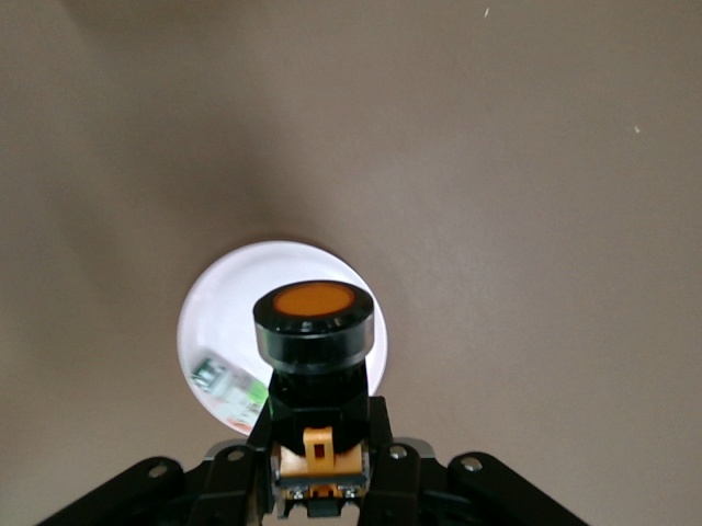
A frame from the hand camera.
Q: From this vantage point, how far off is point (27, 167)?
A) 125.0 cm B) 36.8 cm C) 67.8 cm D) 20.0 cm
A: B
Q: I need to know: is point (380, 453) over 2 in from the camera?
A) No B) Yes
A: B
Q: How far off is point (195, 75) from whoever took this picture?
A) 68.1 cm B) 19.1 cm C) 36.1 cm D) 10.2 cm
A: C
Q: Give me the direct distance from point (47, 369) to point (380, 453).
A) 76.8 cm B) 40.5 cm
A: B
